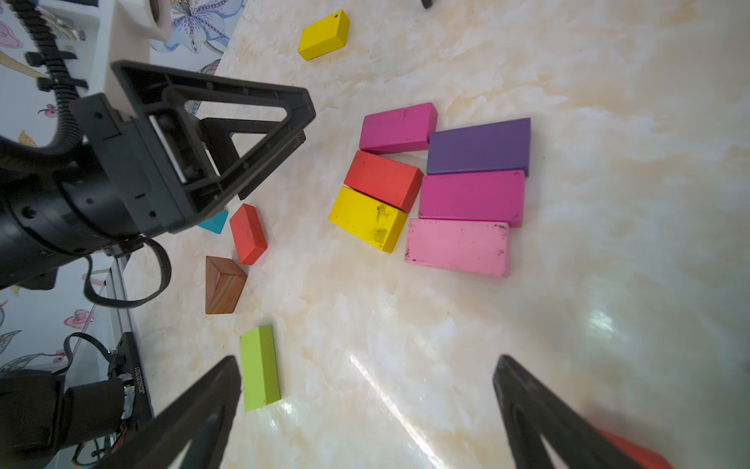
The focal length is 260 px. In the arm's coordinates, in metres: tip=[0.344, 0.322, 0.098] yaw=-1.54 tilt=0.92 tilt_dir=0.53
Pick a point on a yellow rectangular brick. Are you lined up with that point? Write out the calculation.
Yellow rectangular brick: pixel (367, 219)
Going straight down, the gripper lands at: (441, 351)
Error right in the picture: about -0.045 m
Error up in the picture: about 0.085 m
Picture right, in the arm's axes = (cos(yaw), sin(yaw)) = (cos(-1.54), sin(-1.54)) = (0.031, -1.000)
Picture up, in the arm's axes = (-sin(yaw), cos(yaw)) = (1.000, 0.031)
Move = error right * picture right + error up * picture up = -0.045 * (0.031, -1.000) + 0.085 * (1.000, 0.031) = (0.084, 0.048) m
Goal = tip + move = (0.344, 0.322) + (0.084, 0.048) = (0.428, 0.370) m
Length of the move = sqrt(0.084^2 + 0.048^2) = 0.097 m
Lined up (within 0.02 m)? 0.097 >= 0.02, so no
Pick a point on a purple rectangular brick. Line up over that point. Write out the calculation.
Purple rectangular brick: pixel (479, 146)
Going straight down, the gripper lands at: (441, 351)
Error right in the picture: about 0.040 m
Error up in the picture: about 0.114 m
Picture right, in the arm's axes = (cos(yaw), sin(yaw)) = (cos(-1.54), sin(-1.54)) = (0.031, -1.000)
Picture up, in the arm's axes = (-sin(yaw), cos(yaw)) = (1.000, 0.031)
Move = error right * picture right + error up * picture up = 0.040 * (0.031, -1.000) + 0.114 * (1.000, 0.031) = (0.115, -0.036) m
Goal = tip + move = (0.344, 0.322) + (0.115, -0.036) = (0.459, 0.286) m
Length of the move = sqrt(0.115^2 + (-0.036)^2) = 0.121 m
Already lined up (within 0.02 m)? 0.121 >= 0.02, so no
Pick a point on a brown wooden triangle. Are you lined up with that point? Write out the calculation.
Brown wooden triangle: pixel (222, 284)
Going straight down, the gripper lands at: (441, 351)
Error right in the picture: about -0.215 m
Error up in the picture: about 0.047 m
Picture right, in the arm's axes = (cos(yaw), sin(yaw)) = (cos(-1.54), sin(-1.54)) = (0.031, -1.000)
Picture up, in the arm's axes = (-sin(yaw), cos(yaw)) = (1.000, 0.031)
Move = error right * picture right + error up * picture up = -0.215 * (0.031, -1.000) + 0.047 * (1.000, 0.031) = (0.040, 0.216) m
Goal = tip + move = (0.344, 0.322) + (0.040, 0.216) = (0.384, 0.538) m
Length of the move = sqrt(0.040^2 + 0.216^2) = 0.220 m
Lined up (within 0.02 m)? 0.220 >= 0.02, so no
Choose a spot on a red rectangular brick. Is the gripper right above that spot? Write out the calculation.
Red rectangular brick: pixel (384, 180)
Going straight down, the gripper lands at: (441, 351)
Error right in the picture: about -0.030 m
Error up in the picture: about 0.111 m
Picture right, in the arm's axes = (cos(yaw), sin(yaw)) = (cos(-1.54), sin(-1.54)) = (0.031, -1.000)
Picture up, in the arm's axes = (-sin(yaw), cos(yaw)) = (1.000, 0.031)
Move = error right * picture right + error up * picture up = -0.030 * (0.031, -1.000) + 0.111 * (1.000, 0.031) = (0.110, 0.033) m
Goal = tip + move = (0.344, 0.322) + (0.110, 0.033) = (0.454, 0.355) m
Length of the move = sqrt(0.110^2 + 0.033^2) = 0.115 m
Lined up (within 0.02 m)? 0.115 >= 0.02, so no
